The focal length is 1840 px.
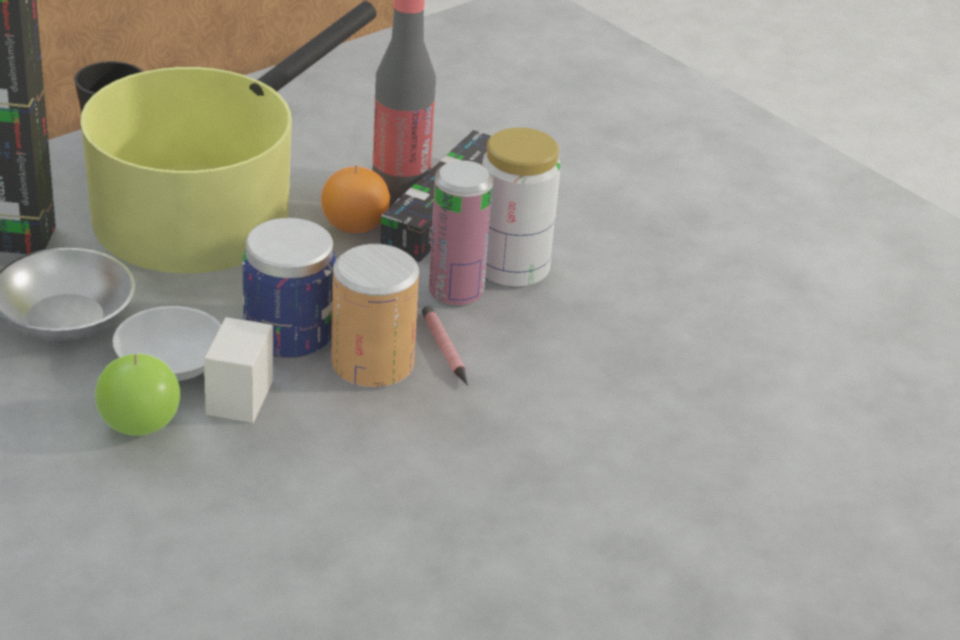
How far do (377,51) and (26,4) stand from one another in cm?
58.5

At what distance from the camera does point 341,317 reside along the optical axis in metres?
1.60

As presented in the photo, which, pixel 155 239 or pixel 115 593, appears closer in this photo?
pixel 115 593

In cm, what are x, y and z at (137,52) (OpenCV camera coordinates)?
(-42.7, -33.3, 229.2)

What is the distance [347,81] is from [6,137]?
0.49 m

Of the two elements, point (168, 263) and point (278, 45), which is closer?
point (168, 263)

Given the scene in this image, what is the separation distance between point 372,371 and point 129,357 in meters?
0.21

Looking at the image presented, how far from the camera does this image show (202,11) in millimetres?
2329

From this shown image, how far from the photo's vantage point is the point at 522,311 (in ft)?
5.72

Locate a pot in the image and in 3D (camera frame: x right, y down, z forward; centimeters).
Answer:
(195, 139), at (-29.3, -18.6, 189.2)

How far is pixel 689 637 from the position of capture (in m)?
1.42

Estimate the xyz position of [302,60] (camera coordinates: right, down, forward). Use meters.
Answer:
(-0.180, -0.263, 1.862)

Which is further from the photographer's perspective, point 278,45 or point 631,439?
point 278,45

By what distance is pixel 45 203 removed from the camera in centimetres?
175.9

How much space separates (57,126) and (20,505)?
885mm

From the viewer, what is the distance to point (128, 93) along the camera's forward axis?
1.83 metres

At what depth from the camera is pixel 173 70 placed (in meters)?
1.84

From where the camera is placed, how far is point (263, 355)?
158.3 centimetres
